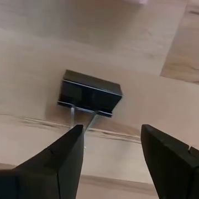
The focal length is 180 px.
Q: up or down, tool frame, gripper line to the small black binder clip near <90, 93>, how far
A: Up: 0.9 inches
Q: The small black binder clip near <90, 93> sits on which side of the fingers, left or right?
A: Left
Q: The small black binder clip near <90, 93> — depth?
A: 4.0 inches
